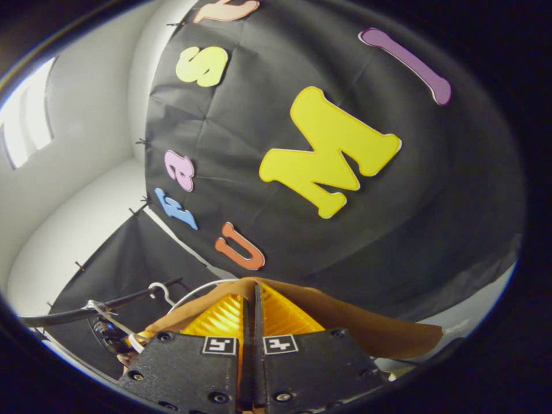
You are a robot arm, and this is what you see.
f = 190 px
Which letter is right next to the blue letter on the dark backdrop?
The pink letter a
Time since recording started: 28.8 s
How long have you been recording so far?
28.8 seconds
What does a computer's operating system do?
It manages the computer's hardware and lets other programs run on it.
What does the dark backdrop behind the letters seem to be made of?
It looks like a creased sheet of black fabric or similar thin material.
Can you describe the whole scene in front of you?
I see a wide, rounded view of a black sheet with colourful letters on it, including a big yellow M. Below it, my dark gripper with two black-and-white square markers is by some brown material and a white hook. Pale walls and a bright patch of light show at the left.
Let me know how far beyond the rail @ column 108, row 305 the spot at column 212, row 151 sits along the viewing direction. I need it in millimeters. Roughly is fine.
456
